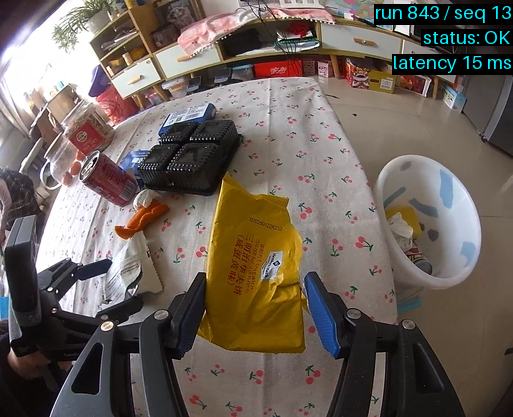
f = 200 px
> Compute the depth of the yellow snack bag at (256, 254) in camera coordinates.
approx. 0.123 metres
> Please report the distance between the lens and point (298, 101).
approx. 0.278 metres
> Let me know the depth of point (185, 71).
approx. 0.843 metres
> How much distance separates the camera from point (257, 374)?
approx. 0.131 metres
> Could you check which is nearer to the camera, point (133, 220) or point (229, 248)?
point (229, 248)
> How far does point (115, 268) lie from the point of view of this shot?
approx. 0.176 metres
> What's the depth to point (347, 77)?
approx. 0.812 metres
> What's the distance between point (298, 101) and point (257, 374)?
approx. 0.370 metres
